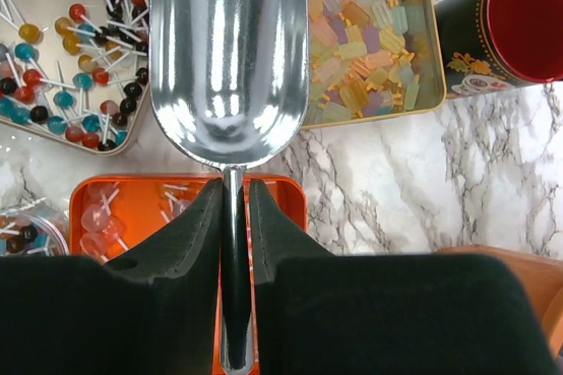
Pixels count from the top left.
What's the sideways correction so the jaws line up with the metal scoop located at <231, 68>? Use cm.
Left by 0.2cm

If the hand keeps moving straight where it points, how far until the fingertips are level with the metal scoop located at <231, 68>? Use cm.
About 3.8cm

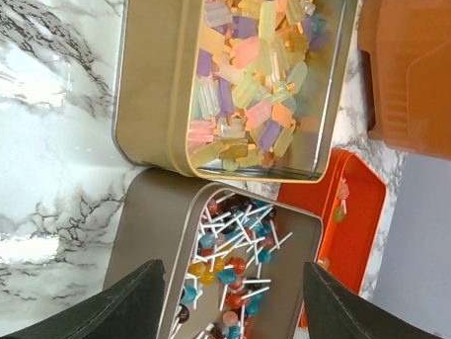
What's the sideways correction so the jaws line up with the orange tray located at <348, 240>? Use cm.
Right by 14.5cm

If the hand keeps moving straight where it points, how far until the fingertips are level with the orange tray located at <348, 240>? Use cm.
About 24.4cm

